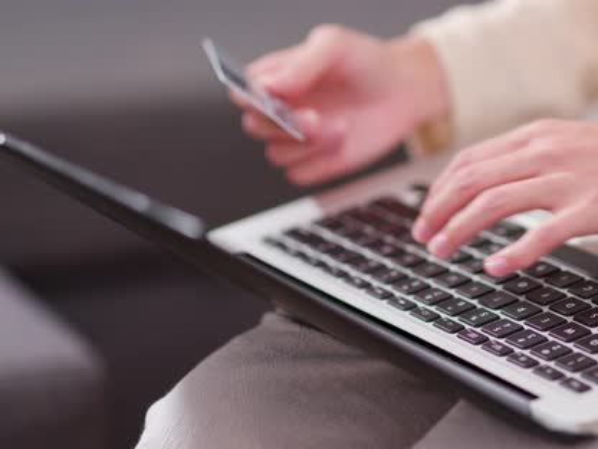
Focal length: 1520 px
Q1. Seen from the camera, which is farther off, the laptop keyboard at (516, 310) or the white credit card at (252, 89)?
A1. white credit card

